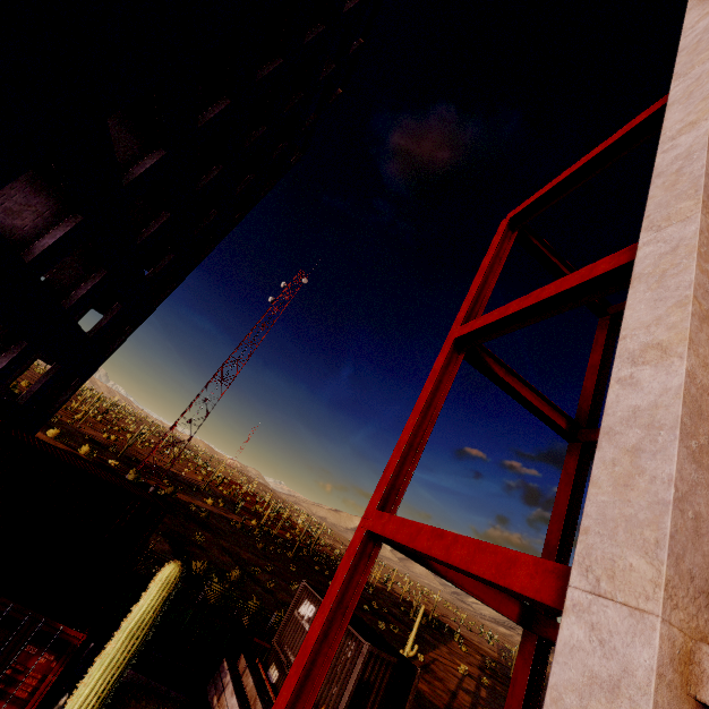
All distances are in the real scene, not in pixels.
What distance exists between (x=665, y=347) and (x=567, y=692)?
280 cm

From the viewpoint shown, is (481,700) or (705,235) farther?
(481,700)

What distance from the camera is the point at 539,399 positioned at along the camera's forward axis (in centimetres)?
823

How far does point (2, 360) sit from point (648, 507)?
1862cm

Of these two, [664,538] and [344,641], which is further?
[344,641]

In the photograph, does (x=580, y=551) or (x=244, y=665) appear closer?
(x=580, y=551)

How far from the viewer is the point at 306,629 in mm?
14357

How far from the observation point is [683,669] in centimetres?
212

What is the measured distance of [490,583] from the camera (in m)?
3.76

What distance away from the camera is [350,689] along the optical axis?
36.0ft

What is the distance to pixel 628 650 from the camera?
218cm

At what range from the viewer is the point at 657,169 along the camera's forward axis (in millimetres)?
4961

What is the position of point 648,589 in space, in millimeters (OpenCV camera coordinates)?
(1869, 1495, 2274)

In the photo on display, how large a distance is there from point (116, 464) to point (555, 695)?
82534 mm

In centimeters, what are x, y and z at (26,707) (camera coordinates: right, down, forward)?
(-751, 809, 832)

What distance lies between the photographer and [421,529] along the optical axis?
15.2 feet

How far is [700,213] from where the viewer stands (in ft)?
12.6

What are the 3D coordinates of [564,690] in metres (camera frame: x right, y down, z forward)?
(1.36, 2.17, 2.32)

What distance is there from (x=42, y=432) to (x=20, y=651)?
67.7 meters

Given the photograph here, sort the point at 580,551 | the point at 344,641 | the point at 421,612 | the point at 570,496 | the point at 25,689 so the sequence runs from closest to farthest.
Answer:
the point at 580,551 < the point at 570,496 < the point at 25,689 < the point at 344,641 < the point at 421,612

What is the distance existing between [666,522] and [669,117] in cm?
630

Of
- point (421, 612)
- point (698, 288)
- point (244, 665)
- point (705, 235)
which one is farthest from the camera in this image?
point (421, 612)

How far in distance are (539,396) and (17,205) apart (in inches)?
649
